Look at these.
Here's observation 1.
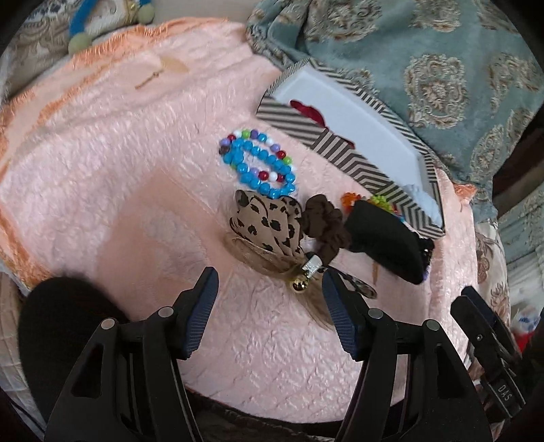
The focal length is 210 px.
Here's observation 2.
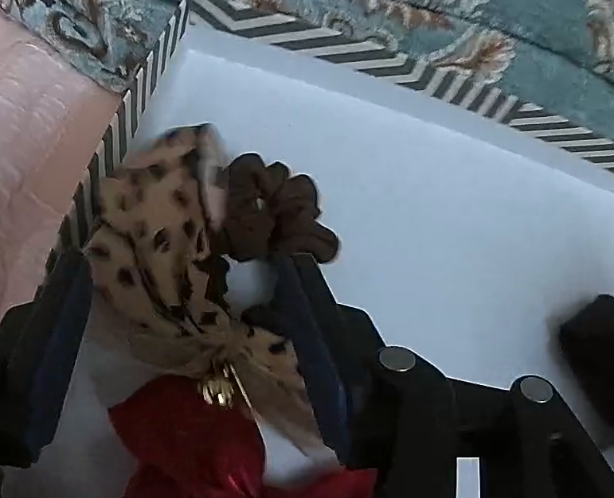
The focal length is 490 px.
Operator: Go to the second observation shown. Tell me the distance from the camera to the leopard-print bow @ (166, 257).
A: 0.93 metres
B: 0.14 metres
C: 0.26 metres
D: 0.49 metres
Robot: B
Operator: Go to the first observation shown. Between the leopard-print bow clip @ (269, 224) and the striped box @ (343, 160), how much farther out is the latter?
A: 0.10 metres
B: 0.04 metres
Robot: A
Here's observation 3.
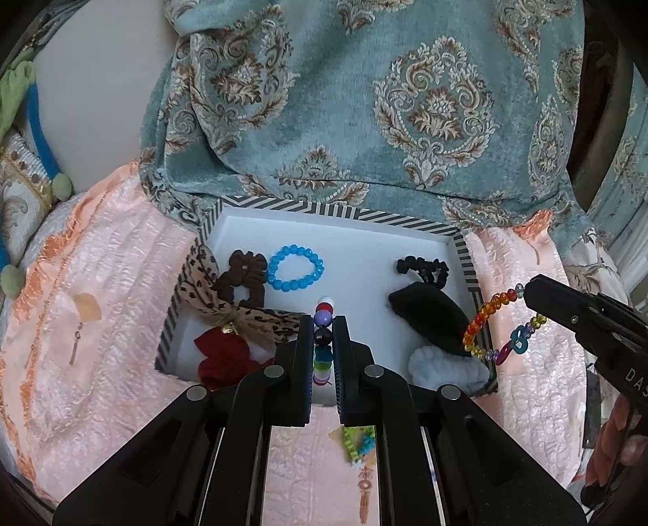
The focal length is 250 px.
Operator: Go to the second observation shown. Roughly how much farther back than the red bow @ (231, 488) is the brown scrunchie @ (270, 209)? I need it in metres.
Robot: 0.04 metres.
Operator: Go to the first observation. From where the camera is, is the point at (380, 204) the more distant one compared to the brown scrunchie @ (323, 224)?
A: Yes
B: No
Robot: A
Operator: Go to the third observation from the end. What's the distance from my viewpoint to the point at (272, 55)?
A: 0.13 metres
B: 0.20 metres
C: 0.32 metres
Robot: C
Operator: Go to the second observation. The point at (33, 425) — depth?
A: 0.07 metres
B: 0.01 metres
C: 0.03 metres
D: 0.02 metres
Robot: A
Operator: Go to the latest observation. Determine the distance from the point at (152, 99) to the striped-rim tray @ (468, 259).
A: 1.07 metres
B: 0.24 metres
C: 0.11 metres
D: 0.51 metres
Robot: D
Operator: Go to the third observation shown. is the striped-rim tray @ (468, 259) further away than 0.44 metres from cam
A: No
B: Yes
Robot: A
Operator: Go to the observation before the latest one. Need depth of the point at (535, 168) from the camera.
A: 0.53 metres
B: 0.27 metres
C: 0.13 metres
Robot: B
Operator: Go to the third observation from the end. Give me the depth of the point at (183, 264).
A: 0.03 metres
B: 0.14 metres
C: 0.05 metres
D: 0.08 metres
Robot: B
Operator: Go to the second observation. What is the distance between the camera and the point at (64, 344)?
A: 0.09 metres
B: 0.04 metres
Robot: A
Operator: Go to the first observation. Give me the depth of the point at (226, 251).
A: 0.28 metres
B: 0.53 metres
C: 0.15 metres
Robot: C
